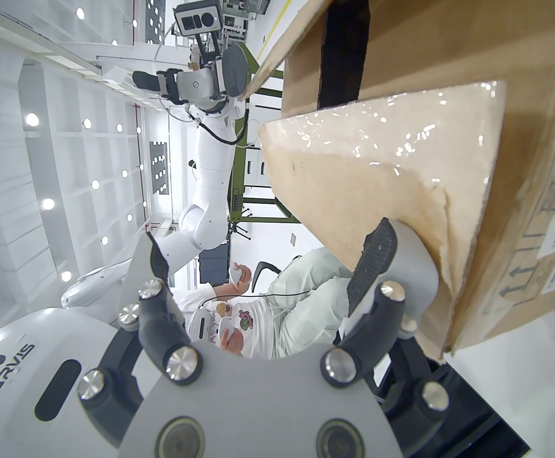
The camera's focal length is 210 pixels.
Which is farther out, the spot at pixel 105,64 or the spot at pixel 62,127? -> The spot at pixel 105,64
Which is farther out, the spot at pixel 208,8 or the spot at pixel 432,184? -> The spot at pixel 208,8
Which is farther out, the spot at pixel 263,238 or the spot at pixel 326,232? -> The spot at pixel 263,238
Can you tell how far the spot at pixel 256,19 is from the camera? A rough figure will do. -> 11 feet
How far off is the spot at pixel 256,19 from the spot at pixel 432,184? A rough figure will do. -> 16 feet
distance the spot at pixel 326,232 and the spot at pixel 62,127
A rough figure will do. -> 20 feet
